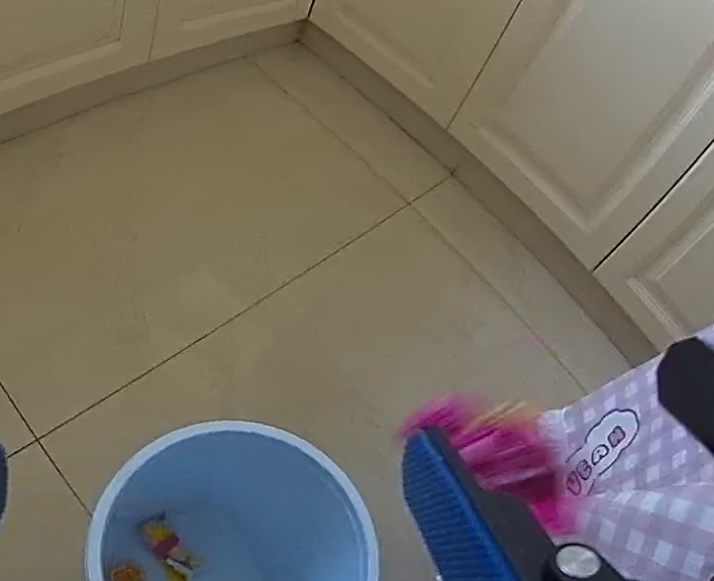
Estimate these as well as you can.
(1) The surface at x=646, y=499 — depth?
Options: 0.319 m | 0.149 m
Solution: 0.319 m
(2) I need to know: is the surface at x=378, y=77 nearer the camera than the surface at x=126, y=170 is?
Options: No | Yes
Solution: No
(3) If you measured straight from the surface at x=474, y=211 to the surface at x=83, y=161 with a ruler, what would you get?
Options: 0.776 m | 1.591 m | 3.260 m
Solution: 0.776 m
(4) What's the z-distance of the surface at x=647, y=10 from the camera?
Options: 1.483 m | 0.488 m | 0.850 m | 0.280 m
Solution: 0.850 m
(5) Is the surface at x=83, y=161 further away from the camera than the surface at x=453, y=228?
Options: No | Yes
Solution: No
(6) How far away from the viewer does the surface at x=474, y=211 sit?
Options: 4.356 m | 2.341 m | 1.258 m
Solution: 1.258 m
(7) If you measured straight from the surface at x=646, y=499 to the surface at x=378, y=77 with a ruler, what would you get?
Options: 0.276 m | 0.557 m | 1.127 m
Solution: 1.127 m
